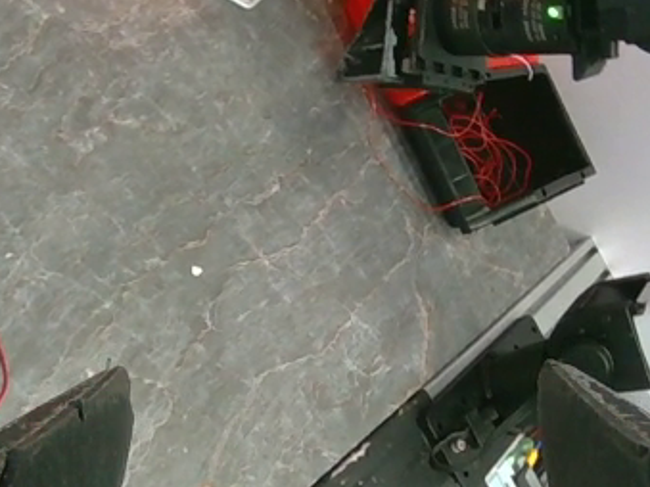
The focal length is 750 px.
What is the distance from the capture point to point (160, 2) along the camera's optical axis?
52.7 cm

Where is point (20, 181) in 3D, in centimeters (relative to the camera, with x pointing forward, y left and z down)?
(40.5, 16.2, -3.3)

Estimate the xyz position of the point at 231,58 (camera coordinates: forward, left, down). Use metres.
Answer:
(0.555, 0.068, -0.133)

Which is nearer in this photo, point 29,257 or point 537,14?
point 29,257

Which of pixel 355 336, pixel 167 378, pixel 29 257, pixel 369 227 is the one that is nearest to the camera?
pixel 29 257

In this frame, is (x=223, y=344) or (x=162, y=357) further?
(x=223, y=344)

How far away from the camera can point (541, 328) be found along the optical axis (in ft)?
2.295

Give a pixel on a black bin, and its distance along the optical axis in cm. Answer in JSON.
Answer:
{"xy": [562, 135], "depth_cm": 73.0}

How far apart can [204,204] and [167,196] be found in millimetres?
26

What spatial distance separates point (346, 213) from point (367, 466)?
191 mm

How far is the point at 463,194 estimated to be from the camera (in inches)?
24.93

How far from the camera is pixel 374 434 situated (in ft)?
1.663

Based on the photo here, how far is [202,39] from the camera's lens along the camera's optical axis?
54.2 cm

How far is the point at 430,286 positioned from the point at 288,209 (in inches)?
5.81

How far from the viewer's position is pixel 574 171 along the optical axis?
2.359 ft

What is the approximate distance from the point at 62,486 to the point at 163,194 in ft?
1.202

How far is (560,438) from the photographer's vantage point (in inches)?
5.10

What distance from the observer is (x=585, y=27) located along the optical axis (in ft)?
1.464
